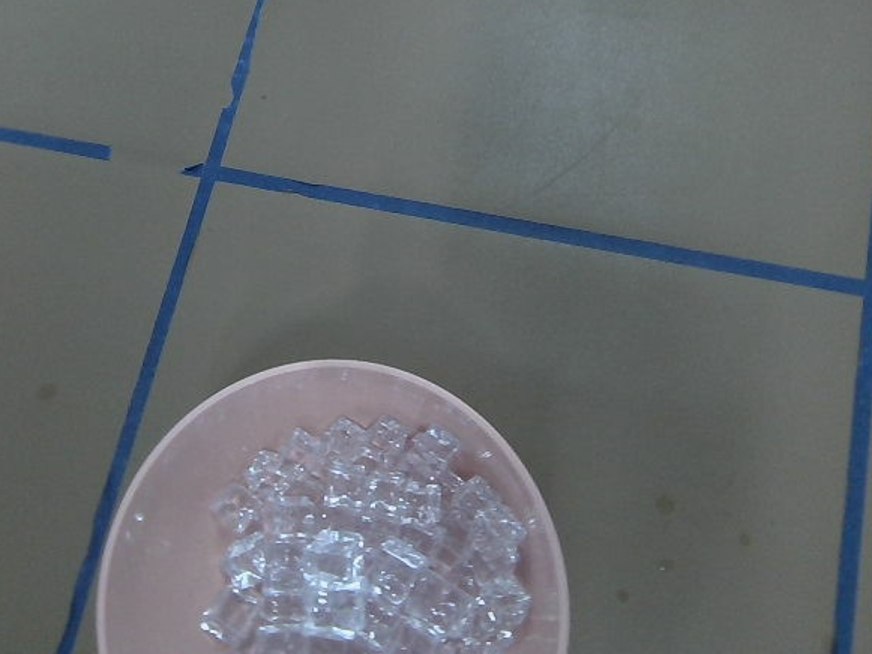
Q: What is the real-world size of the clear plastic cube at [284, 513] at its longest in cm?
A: About 2.9cm
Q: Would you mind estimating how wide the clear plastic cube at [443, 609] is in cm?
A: About 2.3cm
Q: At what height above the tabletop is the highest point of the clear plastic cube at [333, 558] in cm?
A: About 5.2cm
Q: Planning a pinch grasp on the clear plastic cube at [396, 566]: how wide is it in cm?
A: About 2.5cm
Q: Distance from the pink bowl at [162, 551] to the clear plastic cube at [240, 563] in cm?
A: About 3.8cm
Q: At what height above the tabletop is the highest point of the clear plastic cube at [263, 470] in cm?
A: About 3.7cm
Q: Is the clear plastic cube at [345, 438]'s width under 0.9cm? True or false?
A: False
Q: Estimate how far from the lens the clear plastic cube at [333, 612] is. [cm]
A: About 33.5cm
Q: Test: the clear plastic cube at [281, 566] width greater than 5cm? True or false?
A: False
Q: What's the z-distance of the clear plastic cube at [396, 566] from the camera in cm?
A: About 34.4cm
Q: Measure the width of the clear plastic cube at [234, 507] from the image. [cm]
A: About 2.6cm
